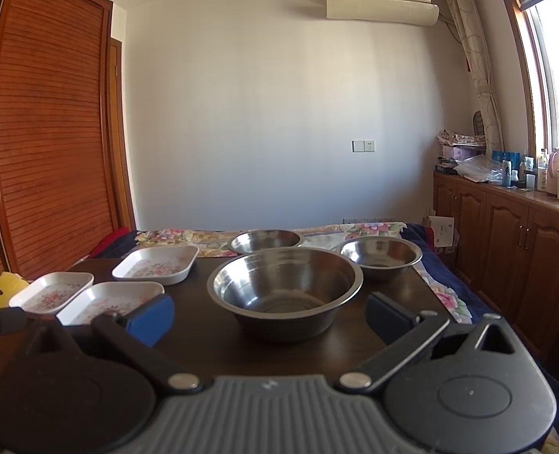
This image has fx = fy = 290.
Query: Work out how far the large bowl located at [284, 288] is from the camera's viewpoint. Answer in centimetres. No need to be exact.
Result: 38
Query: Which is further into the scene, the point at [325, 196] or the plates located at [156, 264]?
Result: point at [325, 196]
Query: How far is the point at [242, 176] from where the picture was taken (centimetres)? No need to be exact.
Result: 216
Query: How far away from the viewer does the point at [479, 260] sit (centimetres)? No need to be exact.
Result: 142
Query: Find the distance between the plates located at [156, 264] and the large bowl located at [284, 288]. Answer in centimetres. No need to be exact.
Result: 26
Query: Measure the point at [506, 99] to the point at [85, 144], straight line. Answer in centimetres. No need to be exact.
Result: 244
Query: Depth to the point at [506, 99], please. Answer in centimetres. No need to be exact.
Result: 135
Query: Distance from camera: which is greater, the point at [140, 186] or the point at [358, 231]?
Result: point at [140, 186]
